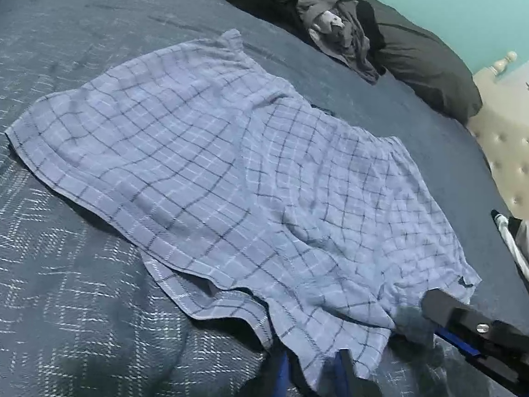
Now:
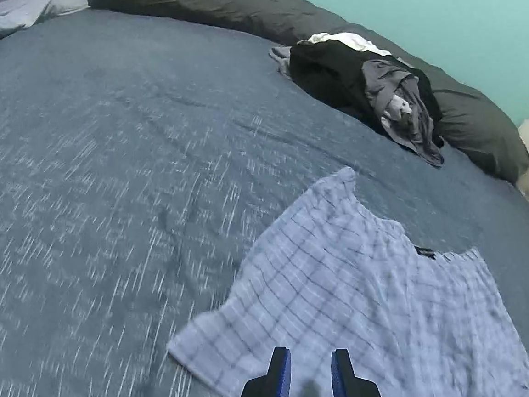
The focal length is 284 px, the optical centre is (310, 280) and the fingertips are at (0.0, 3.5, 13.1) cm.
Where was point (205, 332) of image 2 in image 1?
[37, 126]
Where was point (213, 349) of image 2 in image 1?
[40, 137]
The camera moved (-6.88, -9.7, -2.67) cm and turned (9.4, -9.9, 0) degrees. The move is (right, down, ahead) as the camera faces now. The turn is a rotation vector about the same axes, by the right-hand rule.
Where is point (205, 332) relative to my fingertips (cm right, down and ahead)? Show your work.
Match in image 1: (37, 126)
Lens distortion: too large to triangulate
Depth: about 15.3 cm
Right of the camera: about -6.0 cm
Down from the camera: about 3.0 cm
Offset = (right, down, depth) - fingertips = (-6.0, 3.0, 15.3) - (0.0, 3.5, 13.1) = (-6.0, -0.5, 2.2) cm
Between the fingers? no
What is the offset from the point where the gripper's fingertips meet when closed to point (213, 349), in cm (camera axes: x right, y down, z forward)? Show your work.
Match in image 1: (40, 137)
Lens distortion: too large to triangulate
Depth: about 15.2 cm
Right of the camera: about -5.5 cm
Down from the camera: about 3.9 cm
Offset = (right, down, depth) - fingertips = (-5.5, 3.9, 15.2) - (0.0, 3.5, 13.1) = (-5.5, 0.4, 2.1) cm
Between the fingers? no
